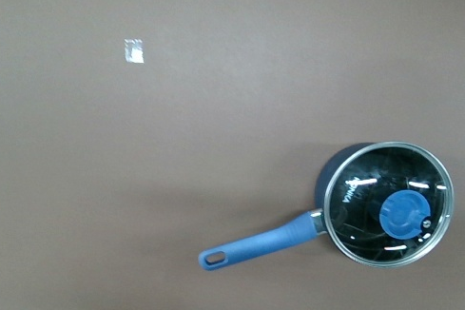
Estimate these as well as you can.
Which item is narrower across in real life, the lid or the blue knob?
=> the blue knob
left or right: which way must the blue knob shift to be centred horizontally in the frame?
=> left
right or left: to end up in the horizontal centre of the frame, which way does the lid move?
=> left
